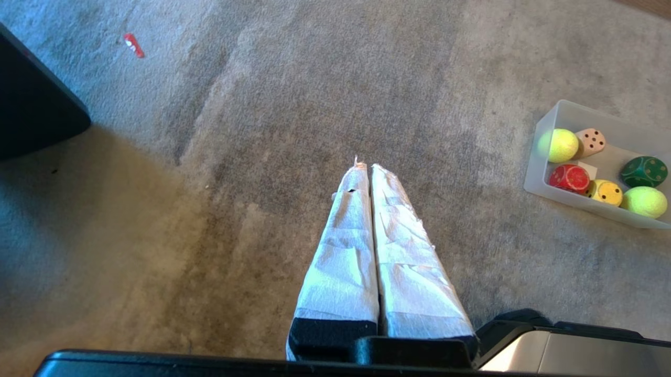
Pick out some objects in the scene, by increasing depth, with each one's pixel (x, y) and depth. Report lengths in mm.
1. black plastic object: [38, 111]; 567 mm
2. yellow tennis ball: [649, 202]; 619 mm
3. yellow die: [602, 190]; 628 mm
4. red die: [572, 178]; 634 mm
5. yellow tennis ball: [564, 144]; 635 mm
6. green die: [650, 171]; 638 mm
7. beige wooden die: [592, 141]; 648 mm
8. clear plastic bin: [625, 142]; 690 mm

